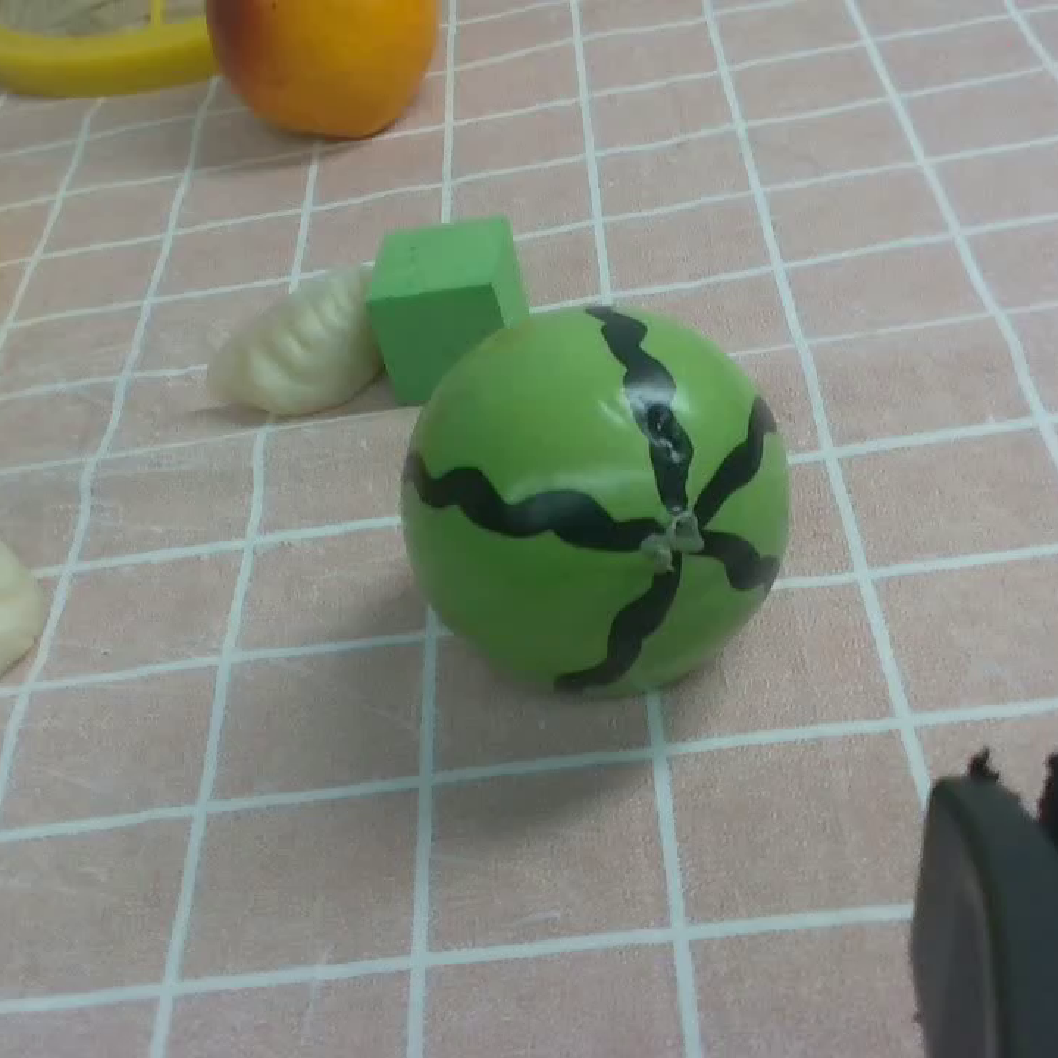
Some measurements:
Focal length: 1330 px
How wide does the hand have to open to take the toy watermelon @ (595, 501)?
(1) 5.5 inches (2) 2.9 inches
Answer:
(2) 2.9 inches
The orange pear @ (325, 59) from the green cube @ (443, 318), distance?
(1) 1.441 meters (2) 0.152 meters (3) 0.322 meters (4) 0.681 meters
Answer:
(2) 0.152 meters
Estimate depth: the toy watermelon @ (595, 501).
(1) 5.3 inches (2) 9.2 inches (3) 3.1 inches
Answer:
(2) 9.2 inches
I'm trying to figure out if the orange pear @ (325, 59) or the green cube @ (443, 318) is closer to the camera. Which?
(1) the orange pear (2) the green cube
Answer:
(2) the green cube
